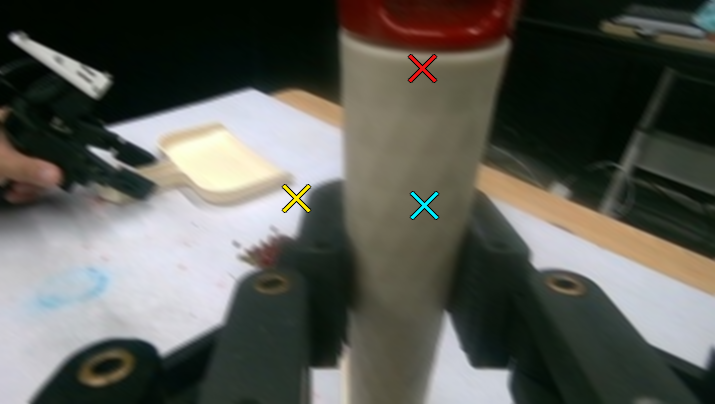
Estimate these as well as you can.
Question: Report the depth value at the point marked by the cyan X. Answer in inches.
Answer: ~2.9 inches

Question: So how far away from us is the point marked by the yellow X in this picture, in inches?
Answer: ~18.9 inches

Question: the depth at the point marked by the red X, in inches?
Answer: ~2.4 inches

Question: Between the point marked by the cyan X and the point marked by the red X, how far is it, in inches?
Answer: ~0.9 inches

